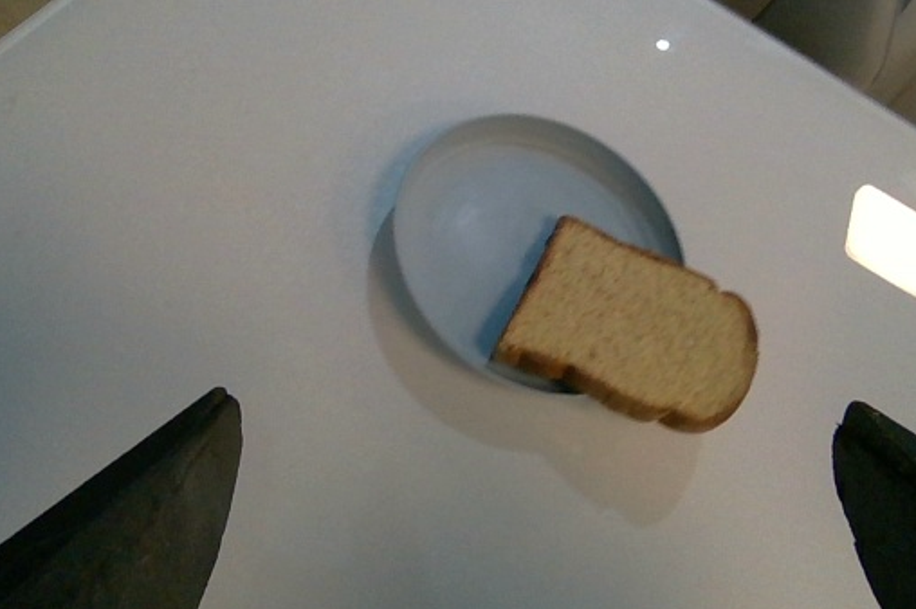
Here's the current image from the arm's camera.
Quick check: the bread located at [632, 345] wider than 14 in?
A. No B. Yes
A
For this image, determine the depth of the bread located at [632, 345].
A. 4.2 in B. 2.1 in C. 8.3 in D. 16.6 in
D
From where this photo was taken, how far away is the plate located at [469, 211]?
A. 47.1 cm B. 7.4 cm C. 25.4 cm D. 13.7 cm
A
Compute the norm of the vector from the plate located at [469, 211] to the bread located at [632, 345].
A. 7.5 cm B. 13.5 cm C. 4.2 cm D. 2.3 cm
B
